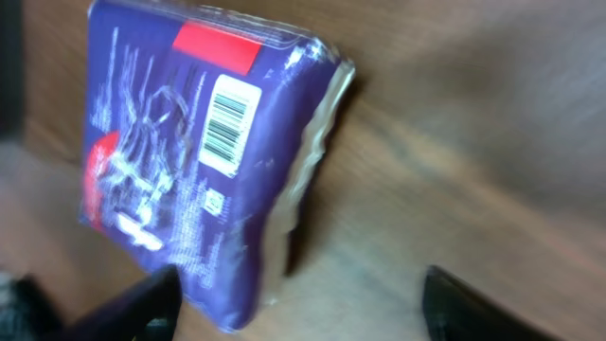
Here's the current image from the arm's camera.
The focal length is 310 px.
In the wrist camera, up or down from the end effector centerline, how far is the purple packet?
up by 1.7 centimeters
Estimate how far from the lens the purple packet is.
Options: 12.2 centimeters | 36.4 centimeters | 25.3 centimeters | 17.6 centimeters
12.2 centimeters
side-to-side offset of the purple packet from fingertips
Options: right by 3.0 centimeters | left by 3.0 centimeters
left by 3.0 centimeters
